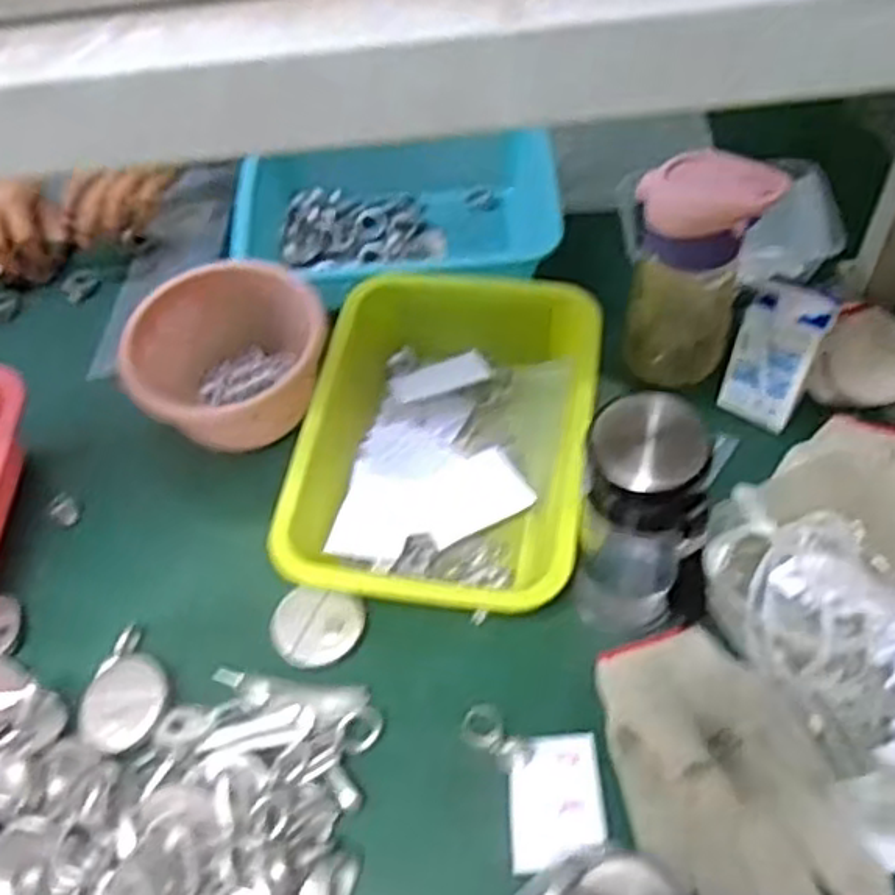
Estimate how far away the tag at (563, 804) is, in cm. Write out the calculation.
Edge pixels: (540, 737), (539, 872)
True size ≈ 8.2 cm
Size in pixels = √((540 − 539)² + (872 − 737)²) = 135 px
Focal length ≈ 920 px
Distance = focal length × true size / size in pixels = 920 × 8.2 / 135 = 55.9 cm
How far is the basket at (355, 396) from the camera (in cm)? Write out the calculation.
Edge pixels: (437, 275), (437, 608)
True size ≈ 23.9 cm
Size in pixels = 608 − 275 = 333 px
Distance = focal length × true size / size in pixels = 920 × 23.9 / 333 = 66.0 cm
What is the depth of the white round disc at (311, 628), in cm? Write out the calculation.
Edge pixels: (268, 627), (365, 627)
True size ≈ 6.4 cm
Size in pixels = 365 − 268 = 97 px
Distance = focal length × true size / size in pixels = 920 × 6.4 / 97 = 60.7 cm
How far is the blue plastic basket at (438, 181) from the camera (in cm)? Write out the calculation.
Edge pixels: (228, 242), (562, 206)
True size ≈ 29.8 cm
Size in pixels = √((562 − 228)² + (242 − 206)²) = 336 px
Distance = focal length × true size / size in pixels = 920 × 29.8 / 336 = 81.6 cm
